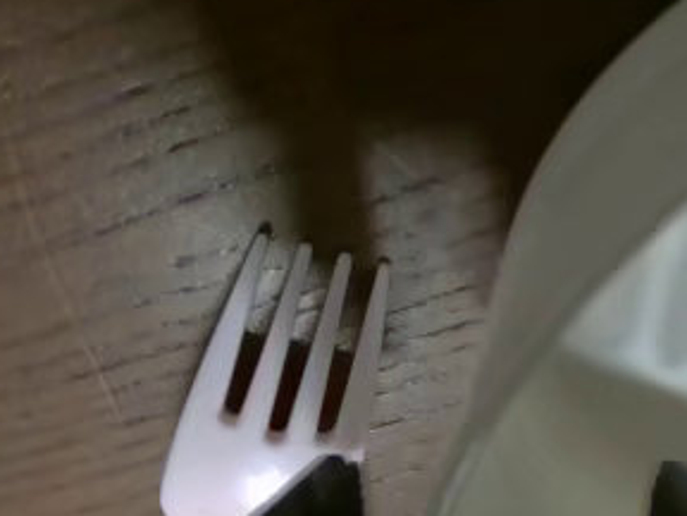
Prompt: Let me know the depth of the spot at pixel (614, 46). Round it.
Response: The camera is 8 cm from the spot at pixel (614, 46).

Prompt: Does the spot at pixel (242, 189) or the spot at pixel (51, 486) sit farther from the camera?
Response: That's the spot at pixel (51, 486).

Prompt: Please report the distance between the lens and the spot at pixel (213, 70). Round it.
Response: It's roughly 9 cm from the lens.

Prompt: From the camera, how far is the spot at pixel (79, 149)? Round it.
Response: I'd say 10 cm.

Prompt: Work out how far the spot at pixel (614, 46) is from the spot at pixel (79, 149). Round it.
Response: approx 6 cm

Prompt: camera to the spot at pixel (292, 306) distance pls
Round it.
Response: Its depth is about 10 cm.

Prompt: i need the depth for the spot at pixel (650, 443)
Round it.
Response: Estimated at 11 cm.

